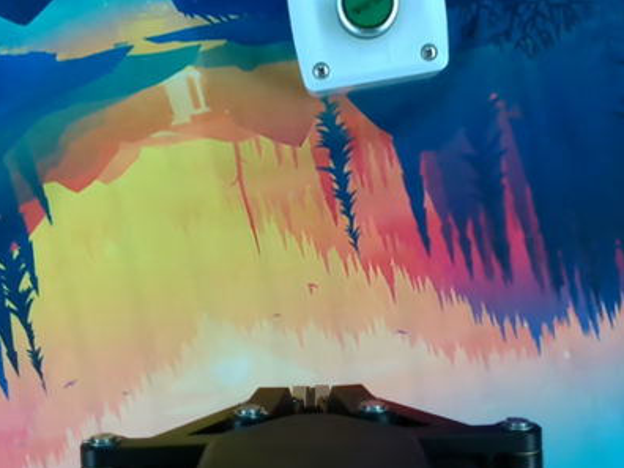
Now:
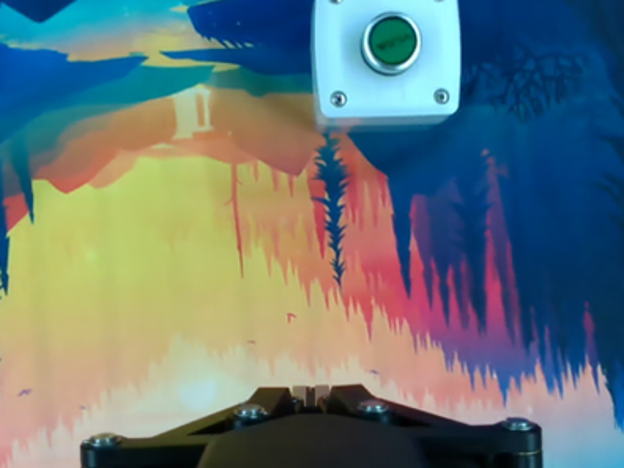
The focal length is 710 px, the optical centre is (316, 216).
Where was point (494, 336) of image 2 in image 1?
[521, 284]
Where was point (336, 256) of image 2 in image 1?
[350, 222]
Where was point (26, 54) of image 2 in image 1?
[16, 59]
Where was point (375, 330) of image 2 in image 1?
[398, 291]
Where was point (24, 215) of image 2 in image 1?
[42, 218]
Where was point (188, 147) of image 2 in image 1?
[188, 131]
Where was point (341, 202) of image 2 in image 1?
[347, 168]
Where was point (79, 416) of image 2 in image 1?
[124, 401]
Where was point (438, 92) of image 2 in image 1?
[426, 48]
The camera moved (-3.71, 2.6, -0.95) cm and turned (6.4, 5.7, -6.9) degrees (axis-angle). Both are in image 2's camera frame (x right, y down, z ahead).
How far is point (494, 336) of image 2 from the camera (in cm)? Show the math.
Match in image 1: (521, 284)
Lens distortion: small
Corrected for the turn = (521, 284) rotated by (-6.4, -5.7, 6.9) degrees = (435, 383)
Disparity in x = 435 - 494 = -59 px
Pixels from centre = 435 - 316 = 119 px
Depth = (focal length * move right - pixels from centre * move ahead) / disparity = (710 * (-3.71) - 119 * (-0.95)) / (-59) = (-2634.1 - (-113.05)) / (-59) = -2521.05 / (-59) = 42.7 cm
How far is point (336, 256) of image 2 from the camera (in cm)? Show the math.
Match in image 1: (350, 222)
Lens distortion: small
Corrected for the turn = (350, 222) rotated by (-6.4, -5.7, 6.9) degrees = (274, 301)
Disparity in x = 274 - 336 = -62 px
Pixels from centre = 274 - 316 = -42 px
Depth = (focal length * move right - pixels from centre * move ahead) / disparity = (710 * (-3.71) - (-42) * (-0.95)) / (-62) = (-2634.1 - 39.9) / (-62) = -2674 / (-62) = 43.1 cm
